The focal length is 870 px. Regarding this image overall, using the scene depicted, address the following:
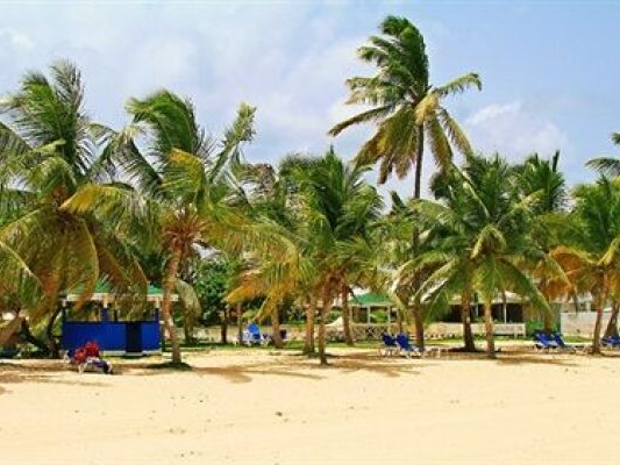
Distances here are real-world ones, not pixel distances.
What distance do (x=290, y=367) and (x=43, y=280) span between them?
621cm

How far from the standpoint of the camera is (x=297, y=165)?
2661 centimetres

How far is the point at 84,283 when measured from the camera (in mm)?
20077

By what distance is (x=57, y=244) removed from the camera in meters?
19.8

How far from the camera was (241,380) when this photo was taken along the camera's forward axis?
17723 millimetres

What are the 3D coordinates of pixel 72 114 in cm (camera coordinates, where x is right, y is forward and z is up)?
(-539, 1965, 268)

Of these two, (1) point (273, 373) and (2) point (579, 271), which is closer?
(1) point (273, 373)

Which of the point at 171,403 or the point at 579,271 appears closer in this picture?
the point at 171,403

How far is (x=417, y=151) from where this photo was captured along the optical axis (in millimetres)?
29368

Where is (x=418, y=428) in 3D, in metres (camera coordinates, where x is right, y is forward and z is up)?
(1.43, 11.55, -2.59)

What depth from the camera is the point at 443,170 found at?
2953 centimetres

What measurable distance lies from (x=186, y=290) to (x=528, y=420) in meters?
19.9

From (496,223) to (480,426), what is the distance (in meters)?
14.0

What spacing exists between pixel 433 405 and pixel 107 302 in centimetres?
1467

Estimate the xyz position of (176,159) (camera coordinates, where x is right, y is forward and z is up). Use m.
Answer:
(-2.81, 18.19, 1.52)

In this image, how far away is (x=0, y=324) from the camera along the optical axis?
27.8 metres

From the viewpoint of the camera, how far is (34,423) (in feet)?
38.1

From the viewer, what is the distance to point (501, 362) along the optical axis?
2434cm

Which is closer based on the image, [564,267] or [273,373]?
[273,373]

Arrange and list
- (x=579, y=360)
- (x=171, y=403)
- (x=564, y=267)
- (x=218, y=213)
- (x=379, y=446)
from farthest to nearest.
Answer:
1. (x=564, y=267)
2. (x=579, y=360)
3. (x=218, y=213)
4. (x=171, y=403)
5. (x=379, y=446)

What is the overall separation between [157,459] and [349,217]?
1406cm

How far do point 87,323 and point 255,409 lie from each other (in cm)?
1197

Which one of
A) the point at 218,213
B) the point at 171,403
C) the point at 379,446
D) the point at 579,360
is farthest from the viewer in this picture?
the point at 579,360
